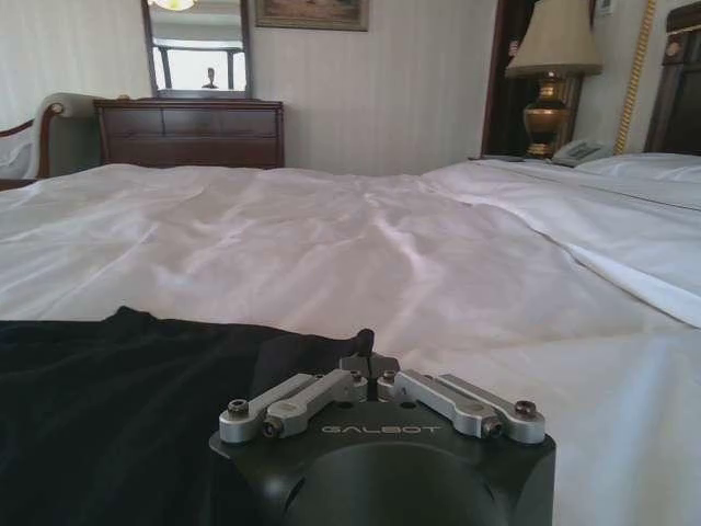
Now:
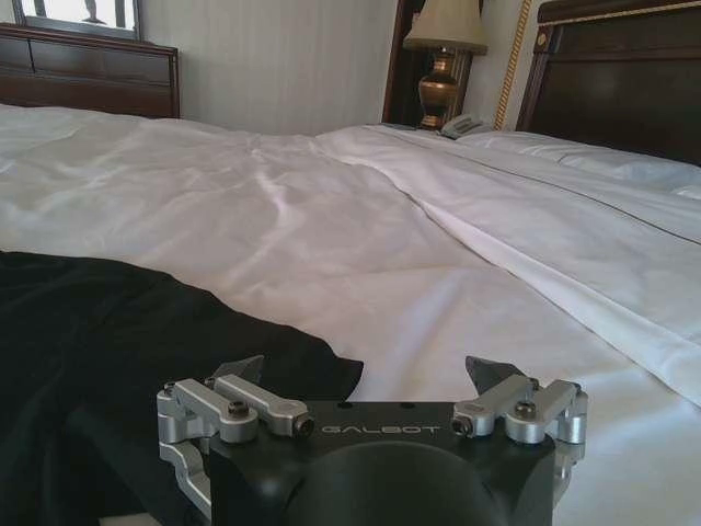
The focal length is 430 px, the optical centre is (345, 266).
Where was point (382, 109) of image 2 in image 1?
[481, 140]
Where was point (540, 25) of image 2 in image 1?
[670, 34]
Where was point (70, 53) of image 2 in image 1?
[193, 116]
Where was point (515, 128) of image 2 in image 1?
[642, 150]
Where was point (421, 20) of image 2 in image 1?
[523, 47]
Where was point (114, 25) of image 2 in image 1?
[228, 88]
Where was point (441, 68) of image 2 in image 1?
[549, 93]
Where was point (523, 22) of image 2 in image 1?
[645, 34]
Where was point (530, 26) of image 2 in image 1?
[656, 37]
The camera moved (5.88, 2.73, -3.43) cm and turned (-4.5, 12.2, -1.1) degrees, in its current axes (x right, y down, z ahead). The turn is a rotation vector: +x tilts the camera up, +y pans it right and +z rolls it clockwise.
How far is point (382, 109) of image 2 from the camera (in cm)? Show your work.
Same point in image 1: (481, 140)
Lens distortion: small
Corrected for the turn = (481, 140) rotated by (4.5, -12.2, 1.1) degrees = (390, 110)
Disparity in x = 390 - 382 = 8 px, too small to triangulate
Depth ~ 326.8 cm
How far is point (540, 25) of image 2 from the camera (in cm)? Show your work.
Same point in image 1: (670, 34)
Lens distortion: small
Corrected for the turn = (670, 34) rotated by (4.5, -12.2, 1.1) degrees = (559, 26)
Disparity in x = 559 - 540 = 19 px
Pixels from centre = 559 - 345 = 214 px
Depth = (focal length * move right - pixels from centre * move ahead) / disparity = (430 * 5.88 - 214 * (-3.43)) / 19 = (2528.4 - (-734.02)) / 19 = 3262.42 / 19 = 171.7 cm
